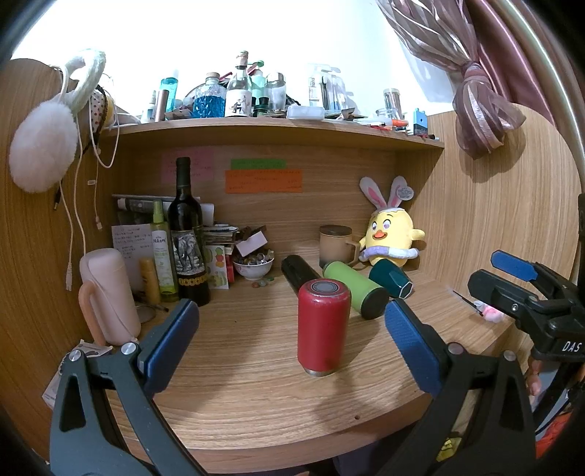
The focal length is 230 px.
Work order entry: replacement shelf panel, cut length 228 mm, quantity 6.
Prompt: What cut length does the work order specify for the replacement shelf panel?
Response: The specified cut length is 228 mm.

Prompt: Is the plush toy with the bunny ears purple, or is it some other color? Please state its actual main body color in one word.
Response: Yellow

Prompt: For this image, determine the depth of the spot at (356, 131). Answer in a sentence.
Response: Looking through the camera, the spot at (356, 131) is about 388 millimetres away.

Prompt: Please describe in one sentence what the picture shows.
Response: The picture shows a robotic gripper's black fingers with blue pads in front of a curved wooden surface holding several cylindrical objects, bottles and a plush toy, with more bottles on a shelf above.

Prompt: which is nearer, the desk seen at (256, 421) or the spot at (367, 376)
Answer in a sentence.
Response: Out of the desk seen at (256, 421) and the spot at (367, 376), closest to the camera is the desk seen at (256, 421).

